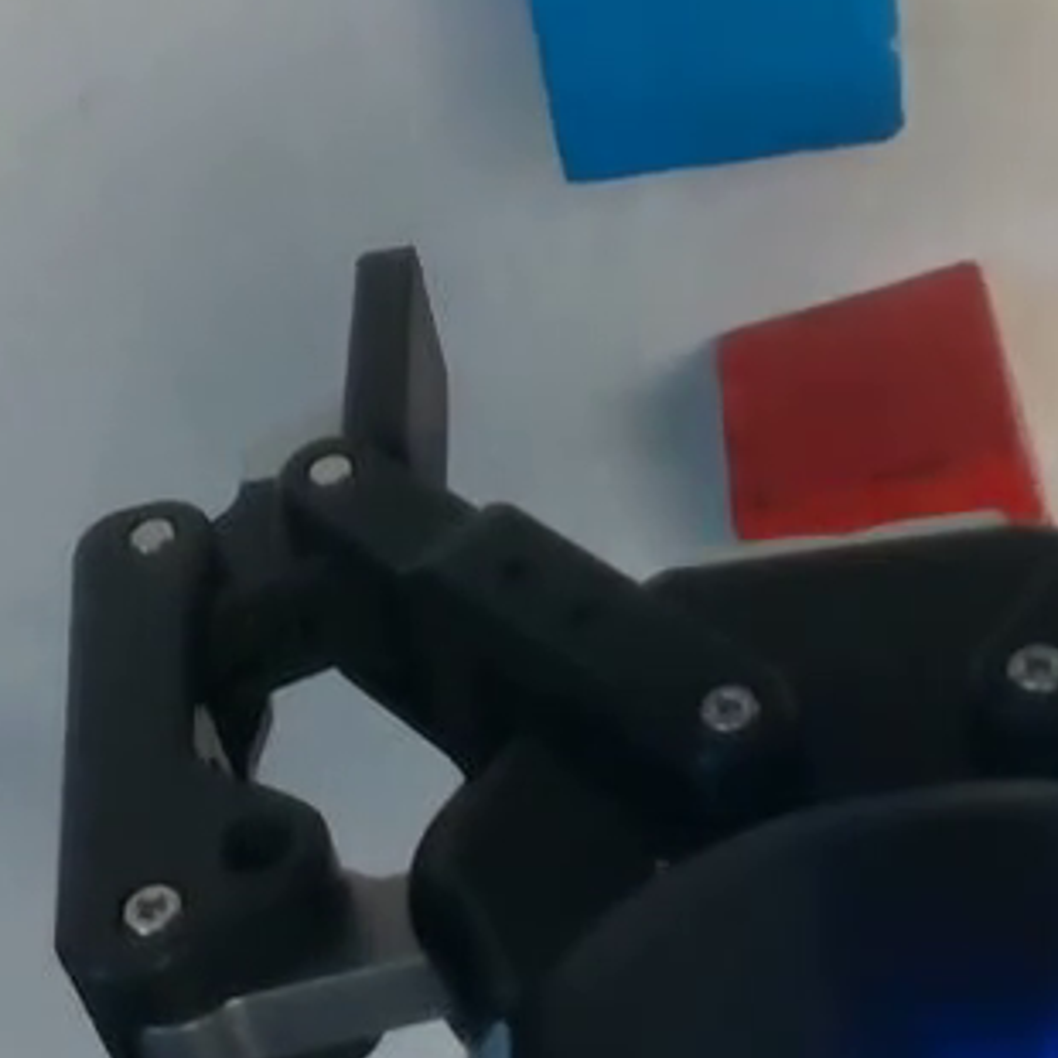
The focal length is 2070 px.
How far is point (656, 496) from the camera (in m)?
0.407
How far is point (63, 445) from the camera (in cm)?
40.0
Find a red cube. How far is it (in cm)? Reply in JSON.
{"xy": [868, 407], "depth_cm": 35.2}
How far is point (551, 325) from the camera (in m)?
0.378
